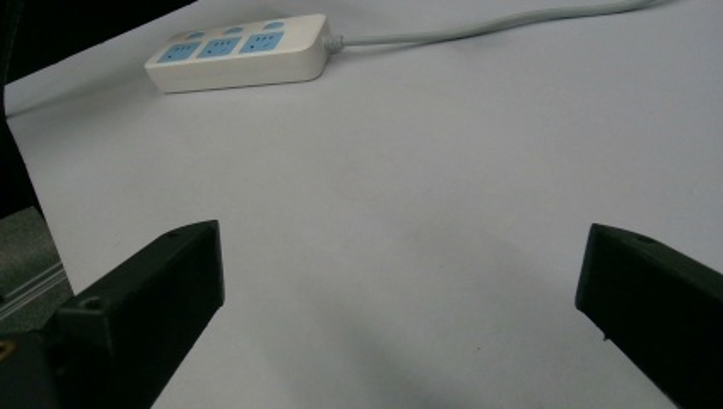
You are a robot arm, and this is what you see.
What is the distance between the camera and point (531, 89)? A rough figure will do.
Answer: 25 centimeters
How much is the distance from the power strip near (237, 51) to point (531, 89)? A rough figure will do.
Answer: 23 centimeters
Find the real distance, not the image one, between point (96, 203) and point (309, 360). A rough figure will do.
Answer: 21 centimeters
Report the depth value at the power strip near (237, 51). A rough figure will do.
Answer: 31 centimeters
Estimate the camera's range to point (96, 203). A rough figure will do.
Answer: 27 centimeters
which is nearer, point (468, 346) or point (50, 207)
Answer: point (468, 346)
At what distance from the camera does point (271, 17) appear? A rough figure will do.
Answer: 41 centimeters
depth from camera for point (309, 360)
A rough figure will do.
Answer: 16 centimeters
